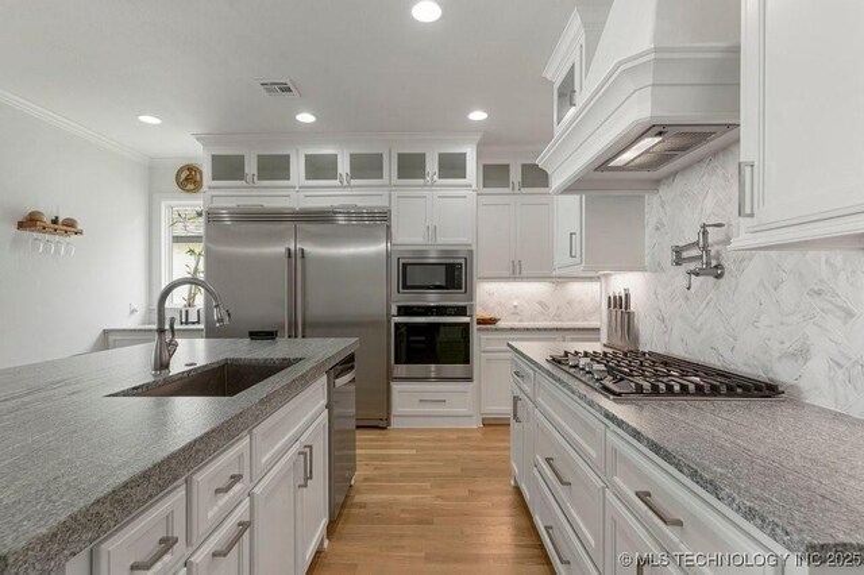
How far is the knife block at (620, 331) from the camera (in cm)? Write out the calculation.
Edges: (621, 309), (621, 350)
Actual size ≈ 25.3 cm
Apparent size = 350 - 309 = 41 px
Focal length ≈ 450 px
Depth = focal length × actual size / apparent size = 450 × 25.3 / 41 = 277.7 cm
